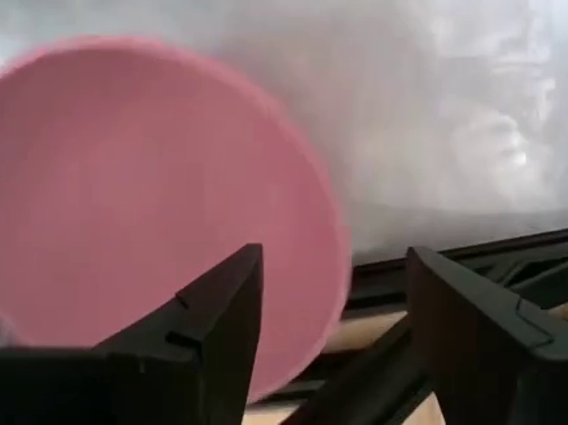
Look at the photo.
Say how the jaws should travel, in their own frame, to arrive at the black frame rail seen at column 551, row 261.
Right: 9.3 cm, down: 3.0 cm, forward: 5.3 cm.
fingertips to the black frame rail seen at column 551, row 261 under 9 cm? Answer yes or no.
No.
